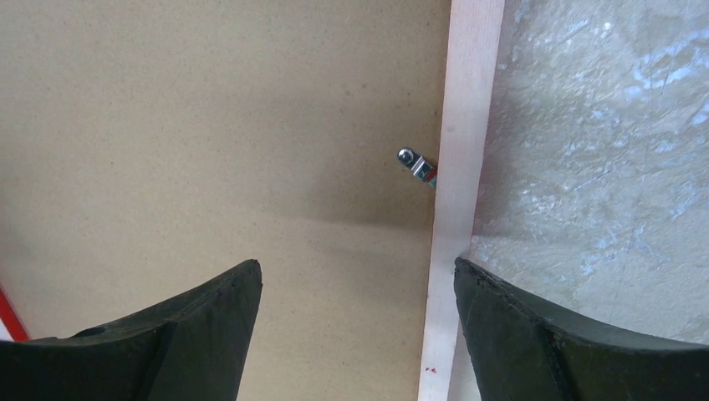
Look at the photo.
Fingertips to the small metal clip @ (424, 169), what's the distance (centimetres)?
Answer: 5.2 cm
